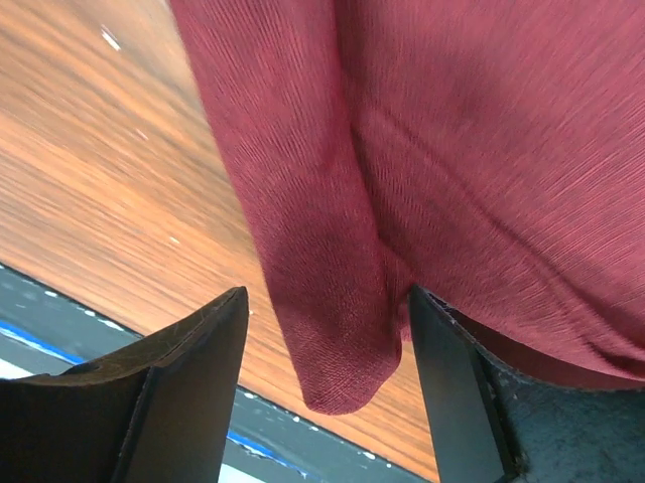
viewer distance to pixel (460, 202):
13 cm
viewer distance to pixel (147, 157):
15 cm
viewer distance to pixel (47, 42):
13 cm
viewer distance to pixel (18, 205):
18 cm
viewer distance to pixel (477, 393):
8 cm
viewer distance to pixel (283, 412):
25 cm
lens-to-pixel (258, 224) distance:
13 cm
